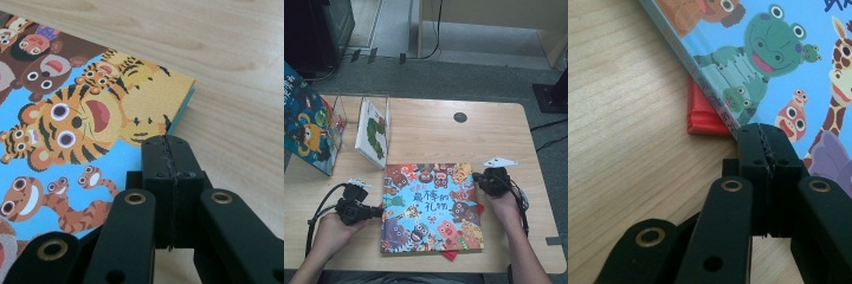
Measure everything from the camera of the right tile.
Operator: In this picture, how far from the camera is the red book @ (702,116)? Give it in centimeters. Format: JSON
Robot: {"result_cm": 11.0}
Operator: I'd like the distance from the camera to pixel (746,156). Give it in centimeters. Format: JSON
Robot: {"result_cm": 8.2}
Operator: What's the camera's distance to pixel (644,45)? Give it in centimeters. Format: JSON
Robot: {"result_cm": 11.9}
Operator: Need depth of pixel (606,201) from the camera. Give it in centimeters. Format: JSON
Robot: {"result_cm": 10.2}
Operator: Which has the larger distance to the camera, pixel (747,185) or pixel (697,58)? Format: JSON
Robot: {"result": "pixel (697,58)"}
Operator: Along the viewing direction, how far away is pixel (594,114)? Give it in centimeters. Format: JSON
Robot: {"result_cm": 10.7}
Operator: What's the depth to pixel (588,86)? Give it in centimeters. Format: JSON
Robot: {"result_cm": 10.8}
